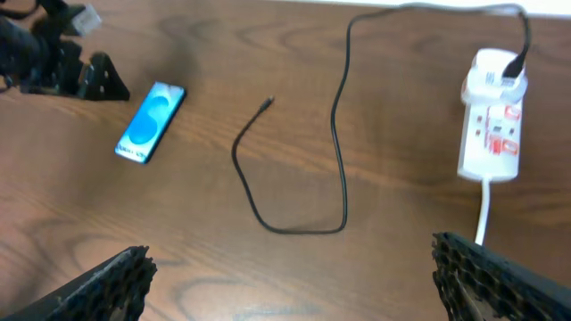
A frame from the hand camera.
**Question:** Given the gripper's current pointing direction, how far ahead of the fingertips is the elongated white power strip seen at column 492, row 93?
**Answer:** Roughly 0.309 metres.

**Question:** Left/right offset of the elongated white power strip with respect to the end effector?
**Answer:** Best guess: 0.274 metres to the right.

